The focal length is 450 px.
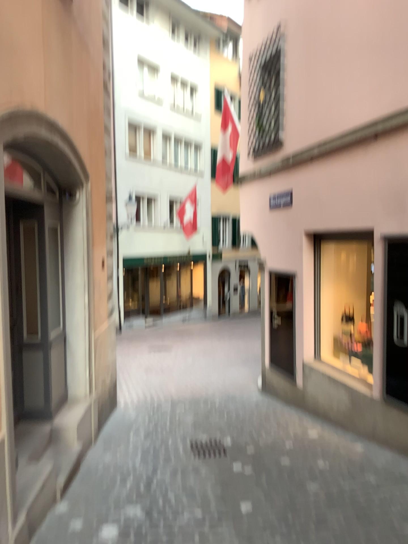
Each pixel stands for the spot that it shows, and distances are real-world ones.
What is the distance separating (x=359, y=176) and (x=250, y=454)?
310 centimetres

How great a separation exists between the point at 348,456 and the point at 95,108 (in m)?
4.50

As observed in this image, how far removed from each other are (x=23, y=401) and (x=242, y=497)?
2221mm

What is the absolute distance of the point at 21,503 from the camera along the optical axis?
2953 millimetres

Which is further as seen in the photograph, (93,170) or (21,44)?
(93,170)

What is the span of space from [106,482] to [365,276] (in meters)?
3.23

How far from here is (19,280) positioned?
432cm

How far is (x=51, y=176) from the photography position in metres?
4.35

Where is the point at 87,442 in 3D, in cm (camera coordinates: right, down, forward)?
(-121, 176, 463)

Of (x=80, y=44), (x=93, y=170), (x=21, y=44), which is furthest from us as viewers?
(x=93, y=170)

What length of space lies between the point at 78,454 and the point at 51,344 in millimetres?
1095

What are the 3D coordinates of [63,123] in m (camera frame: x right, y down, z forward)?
(-1.27, -1.32, 4.07)

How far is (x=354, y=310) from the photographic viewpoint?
4875 mm

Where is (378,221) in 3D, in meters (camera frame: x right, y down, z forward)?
(1.74, -0.50, 4.55)

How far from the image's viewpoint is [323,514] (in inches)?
132

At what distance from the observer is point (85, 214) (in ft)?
16.1

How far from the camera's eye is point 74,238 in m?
4.95

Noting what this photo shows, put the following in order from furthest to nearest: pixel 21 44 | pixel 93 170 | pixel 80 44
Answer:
pixel 93 170
pixel 80 44
pixel 21 44

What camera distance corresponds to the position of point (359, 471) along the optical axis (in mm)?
4125

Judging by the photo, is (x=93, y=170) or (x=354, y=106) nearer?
(x=354, y=106)

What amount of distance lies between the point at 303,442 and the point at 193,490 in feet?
5.40

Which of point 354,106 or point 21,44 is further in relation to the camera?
point 354,106

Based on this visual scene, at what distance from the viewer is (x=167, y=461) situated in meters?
4.53
